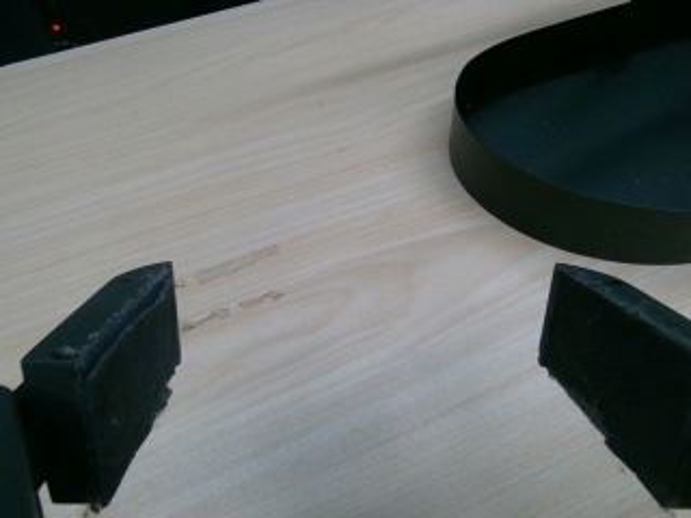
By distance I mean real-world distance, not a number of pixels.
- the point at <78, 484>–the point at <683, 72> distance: 357 mm
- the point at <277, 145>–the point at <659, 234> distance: 196 mm
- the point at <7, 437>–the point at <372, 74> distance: 316 mm
